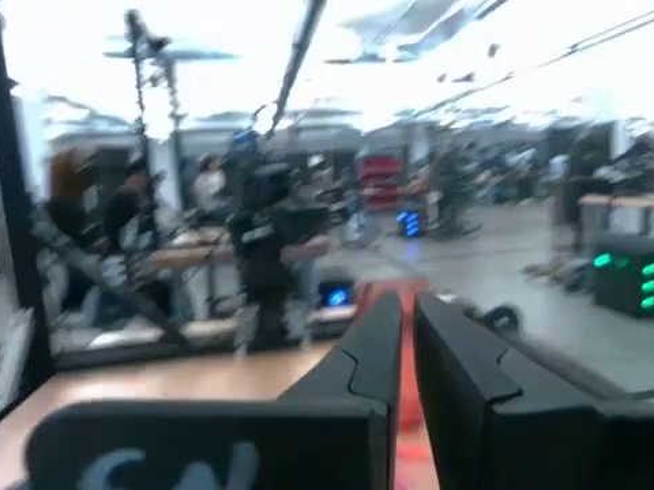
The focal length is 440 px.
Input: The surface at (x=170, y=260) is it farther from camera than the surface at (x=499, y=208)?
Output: Nope.
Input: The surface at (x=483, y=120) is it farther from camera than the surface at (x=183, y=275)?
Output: Yep.
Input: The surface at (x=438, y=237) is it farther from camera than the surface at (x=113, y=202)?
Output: Yep.
